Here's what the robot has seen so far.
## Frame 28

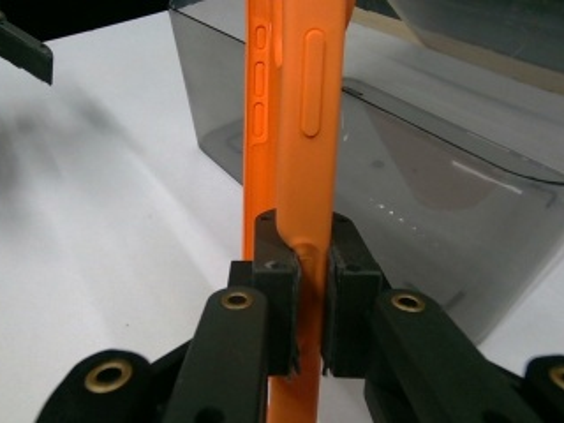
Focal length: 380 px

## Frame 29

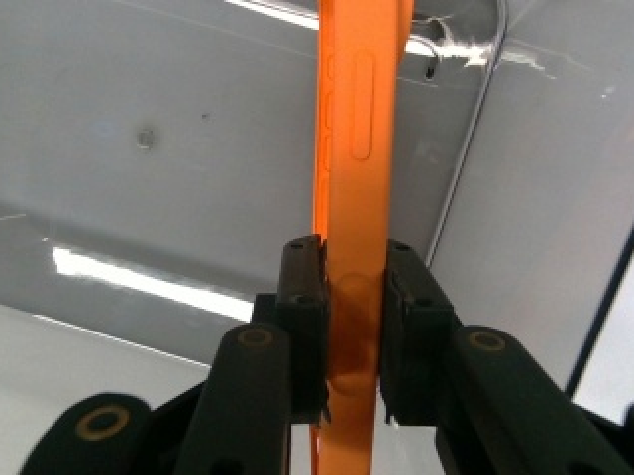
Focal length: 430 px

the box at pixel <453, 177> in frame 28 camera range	121 mm
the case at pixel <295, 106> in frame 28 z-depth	75 mm
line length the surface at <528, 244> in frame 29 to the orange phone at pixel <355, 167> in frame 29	104 mm
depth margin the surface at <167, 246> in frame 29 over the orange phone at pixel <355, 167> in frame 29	87 mm
